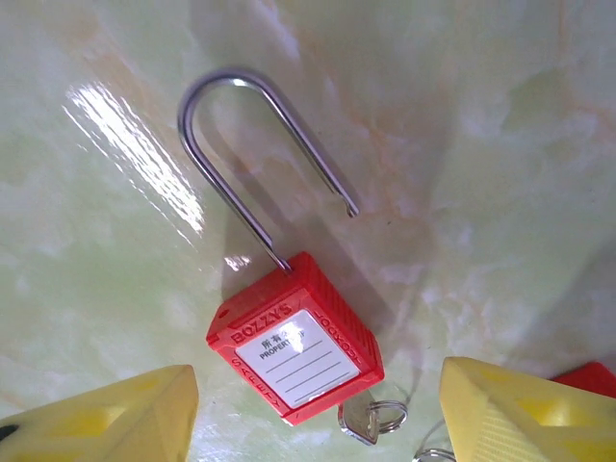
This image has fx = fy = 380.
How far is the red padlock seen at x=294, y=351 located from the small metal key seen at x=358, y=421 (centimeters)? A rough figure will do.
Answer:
6 cm
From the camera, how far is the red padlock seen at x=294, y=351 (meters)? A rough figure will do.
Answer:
0.12 m
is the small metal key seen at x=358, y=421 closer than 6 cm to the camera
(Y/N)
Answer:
N
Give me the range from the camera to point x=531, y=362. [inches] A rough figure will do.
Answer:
6 in
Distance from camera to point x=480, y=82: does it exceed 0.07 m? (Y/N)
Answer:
Y
